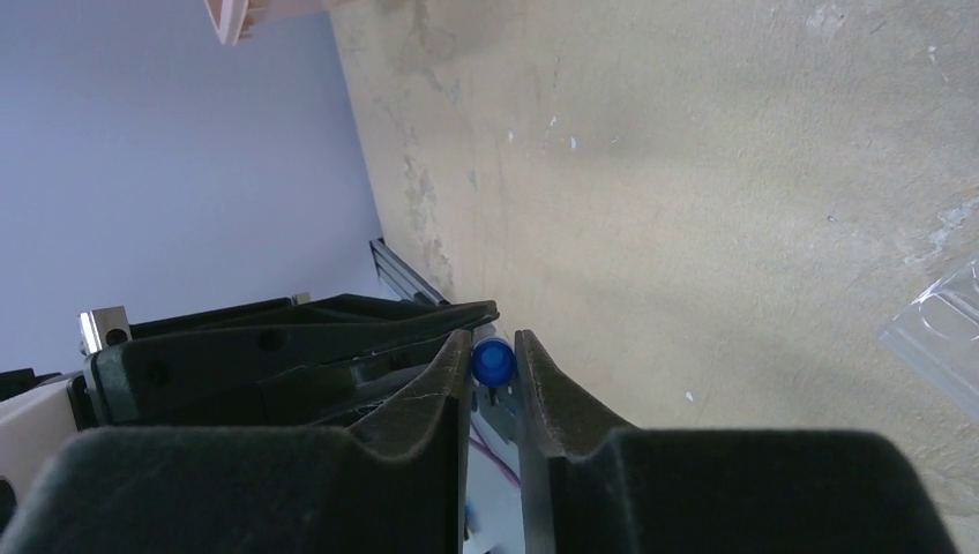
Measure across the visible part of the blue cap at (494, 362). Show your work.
Actual size ~ 1.3 cm
Opposite edges: (494, 337), (494, 386)
Size in the image = 386 - 337 = 49 px
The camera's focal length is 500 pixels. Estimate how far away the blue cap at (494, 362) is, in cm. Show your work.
Distance from the camera = focal length * actual size / size in the image = 500 * 1.3 / 49 = 13.3 cm
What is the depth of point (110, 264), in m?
0.664
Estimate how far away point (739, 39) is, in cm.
19.3
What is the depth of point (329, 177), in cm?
76.8
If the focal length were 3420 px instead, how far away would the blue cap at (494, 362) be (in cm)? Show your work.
Distance from the camera = focal length * actual size / size in the image = 3420 * 1.3 / 49 = 90.7 cm
